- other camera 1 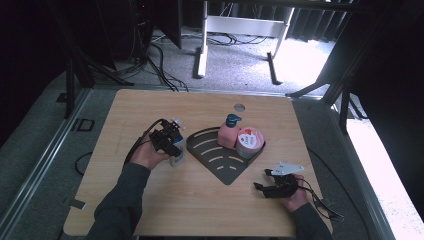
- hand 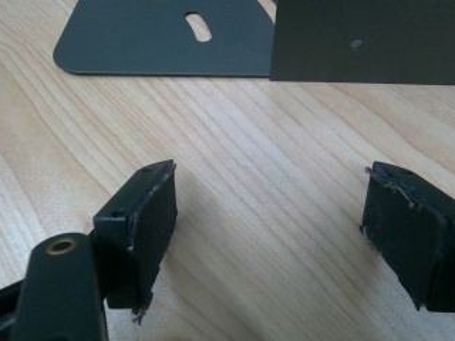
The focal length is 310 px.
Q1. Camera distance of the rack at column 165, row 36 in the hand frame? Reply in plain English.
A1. The depth is 15.2 cm.

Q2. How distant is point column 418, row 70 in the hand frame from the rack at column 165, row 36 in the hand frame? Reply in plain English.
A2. My estimate is 11.6 cm.

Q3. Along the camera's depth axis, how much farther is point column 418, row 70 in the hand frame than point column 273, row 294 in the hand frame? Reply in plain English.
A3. Point column 418, row 70 in the hand frame is farther by 3.2 cm.

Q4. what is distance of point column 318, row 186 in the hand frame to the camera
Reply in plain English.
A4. Depth: 11.1 cm.

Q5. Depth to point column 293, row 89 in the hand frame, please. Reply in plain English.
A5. Somewhere near 13.4 cm.

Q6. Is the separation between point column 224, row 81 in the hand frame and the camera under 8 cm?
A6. no

